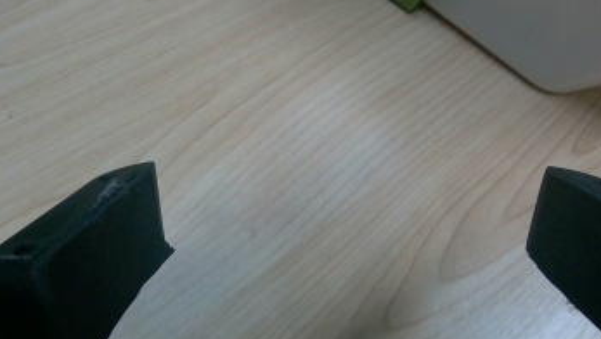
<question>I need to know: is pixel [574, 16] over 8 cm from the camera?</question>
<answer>Yep</answer>
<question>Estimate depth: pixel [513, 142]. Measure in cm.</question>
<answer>~16.9 cm</answer>
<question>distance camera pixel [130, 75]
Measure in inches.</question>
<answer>~7.9 in</answer>
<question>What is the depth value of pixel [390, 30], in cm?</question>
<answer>~20.7 cm</answer>
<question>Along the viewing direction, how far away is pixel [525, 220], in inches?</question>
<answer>~6.0 in</answer>
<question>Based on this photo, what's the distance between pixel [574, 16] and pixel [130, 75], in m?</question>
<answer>~0.207 m</answer>
